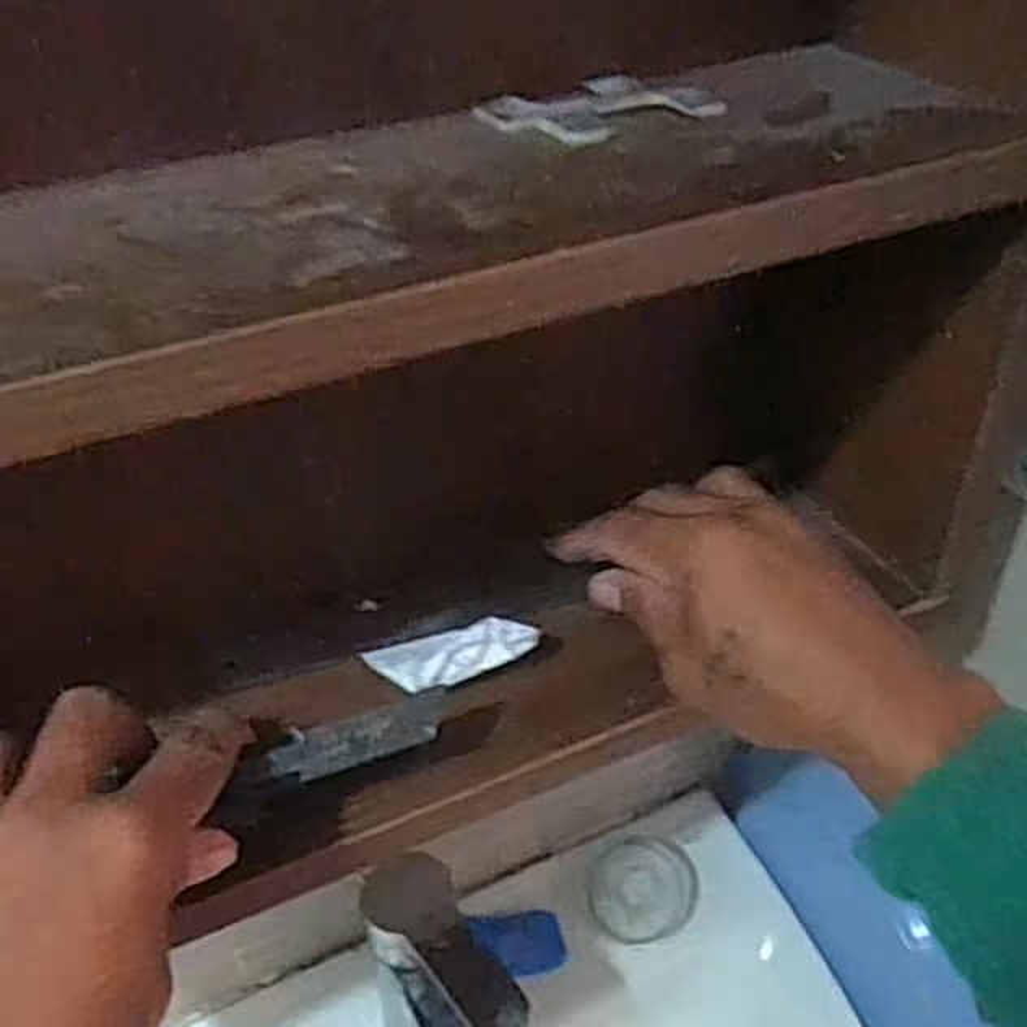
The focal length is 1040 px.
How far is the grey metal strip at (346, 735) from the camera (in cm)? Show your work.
Edges: (265, 771), (444, 711)
Actual size: about 6.6 cm
Size in the image = sqrt((444 - 265)^2 + (771 - 711)^2) = 189 px
Depth = focal length * actual size / size in the image = 1040 * 6.6 / 189 = 36.3 cm
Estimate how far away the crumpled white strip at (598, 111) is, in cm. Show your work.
Edges: (471, 114), (726, 106)
Actual size: about 8.8 cm
Size in the image = sqrt((726 - 471)^2 + (114 - 106)^2) = 255 px
Depth = focal length * actual size / size in the image = 1040 * 8.8 / 255 = 35.9 cm
